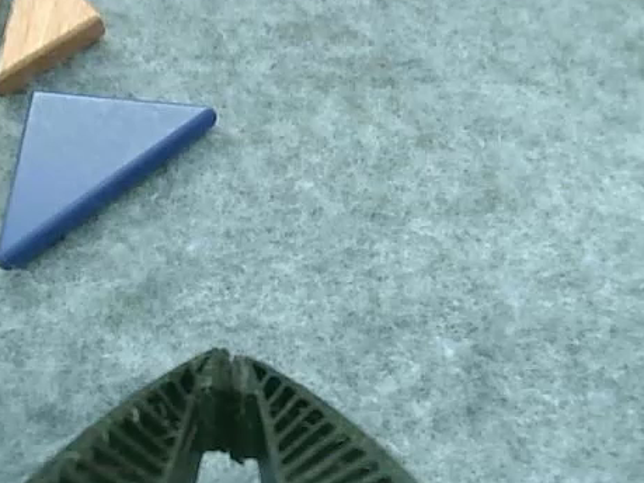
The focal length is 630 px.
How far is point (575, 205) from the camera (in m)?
0.169
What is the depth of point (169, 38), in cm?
18.1
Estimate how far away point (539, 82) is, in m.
0.182
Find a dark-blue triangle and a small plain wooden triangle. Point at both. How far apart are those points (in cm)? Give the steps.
Dark-blue triangle: pixel (90, 146), depth ≈ 15.8 cm
Small plain wooden triangle: pixel (52, 23), depth ≈ 17.0 cm
Difference in the image plane ≈ 3.7 cm
Depth difference = 17.0 - 15.8 = 1.2 cm
Straight-line distance = √(difference in the image plane² + depth difference²) = √(3.7² + 1.2²) = 3.9 cm
